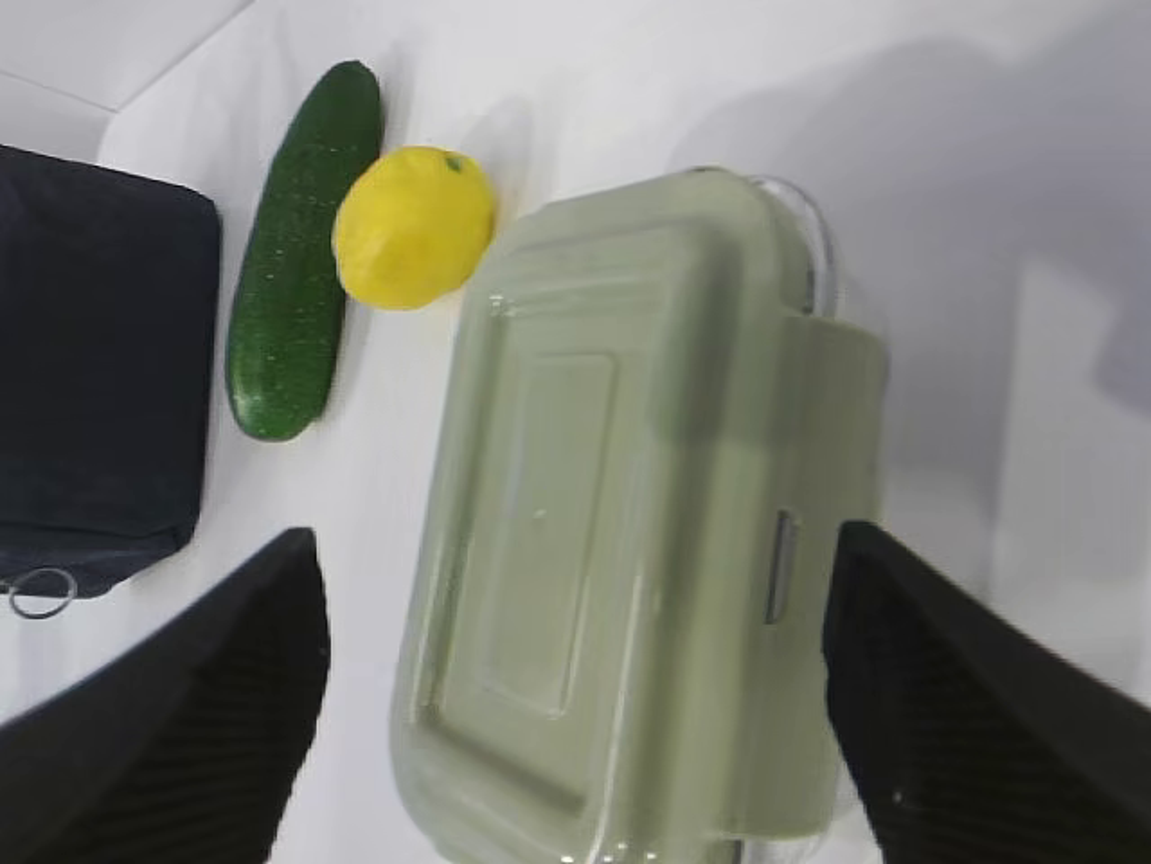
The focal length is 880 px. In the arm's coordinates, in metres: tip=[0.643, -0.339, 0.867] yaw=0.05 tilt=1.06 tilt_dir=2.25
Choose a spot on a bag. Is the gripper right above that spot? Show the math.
Bag: pixel (90, 378)
Going straight down, the gripper lands at: (701, 602)
Gap right in the image ≈ -0.379 m
Gap up in the image ≈ 0.152 m
Image right, in the arm's axes = (cos(yaw), sin(yaw)) = (cos(0.05), sin(0.05)) = (0.999, 0.050)
Image up, in the arm's axes = (-sin(yaw), cos(yaw)) = (-0.050, 0.999)
Move = gap right × image right + gap up × image up = -0.379 × (0.999, 0.050) + 0.152 × (-0.050, 0.999) = (-0.386, 0.133) m
Target = tip + move = (0.643, -0.339) + (-0.386, 0.133) = (0.257, -0.206) m
Length of the move = √((-0.386)² + 0.133²) = 0.408 m
Lined up (within 0.02 m)? 0.408 ≥ 0.02, so no
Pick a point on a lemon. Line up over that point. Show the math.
Lemon: pixel (416, 224)
Going straight down, the gripper lands at: (701, 602)
Gap right in the image ≈ -0.126 m
Gap up in the image ≈ 0.136 m
Image right, in the arm's axes = (cos(yaw), sin(yaw)) = (cos(0.05), sin(0.05)) = (0.999, 0.050)
Image up, in the arm's axes = (-sin(yaw), cos(yaw)) = (-0.050, 0.999)
Move = gap right × image right + gap up × image up = -0.126 × (0.999, 0.050) + 0.136 × (-0.050, 0.999) = (-0.133, 0.130) m
Target = tip + move = (0.643, -0.339) + (-0.133, 0.130) = (0.510, -0.209) m
Length of the move = √((-0.133)² + 0.130²) = 0.186 m
Lined up to begin with (within 0.02 m)? 0.186 ≥ 0.02, so no
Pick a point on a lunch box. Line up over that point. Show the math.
Lunch box: pixel (630, 452)
Going straight down, the gripper lands at: (701, 602)
Gap right in the image ≈ -0.012 m
Gap up in the image ≈ 0.027 m
Image right, in the arm's axes = (cos(yaw), sin(yaw)) = (cos(0.05), sin(0.05)) = (0.999, 0.050)
Image up, in the arm's axes = (-sin(yaw), cos(yaw)) = (-0.050, 0.999)
Move = gap right × image right + gap up × image up = -0.012 × (0.999, 0.050) + 0.027 × (-0.050, 0.999) = (-0.013, 0.026) m
Target = tip + move = (0.643, -0.339) + (-0.013, 0.026) = (0.630, -0.313) m
Length of the move = √((-0.013)² + 0.026²) = 0.029 m
Lined up to begin with (within 0.02 m)? 0.029 ≥ 0.02, so no
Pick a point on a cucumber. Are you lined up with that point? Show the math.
Cucumber: pixel (303, 278)
Going straight down, the gripper lands at: (701, 602)
Gap right in the image ≈ -0.225 m
Gap up in the image ≈ 0.160 m
Image right, in the arm's axes = (cos(yaw), sin(yaw)) = (cos(0.05), sin(0.05)) = (0.999, 0.050)
Image up, in the arm's axes = (-sin(yaw), cos(yaw)) = (-0.050, 0.999)
Move = gap right × image right + gap up × image up = -0.225 × (0.999, 0.050) + 0.160 × (-0.050, 0.999) = (-0.233, 0.149) m
Target = tip + move = (0.643, -0.339) + (-0.233, 0.149) = (0.410, -0.190) m
Length of the move = √((-0.233)² + 0.149²) = 0.277 m
Lined up (within 0.02 m)? 0.277 ≥ 0.02, so no
